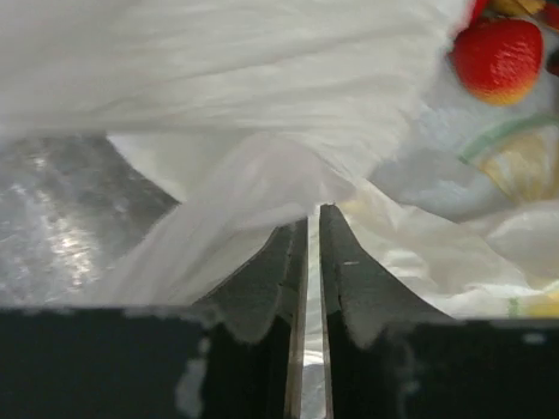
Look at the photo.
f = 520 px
The red-yellow fruit @ (497, 49) sideways from the fingers: how far in centimetres? -> 7.4 cm to the right
what's the forward distance to the red-yellow fruit @ (497, 49) from the fingertips along the approach axis
[centimetres] -> 8.6 cm
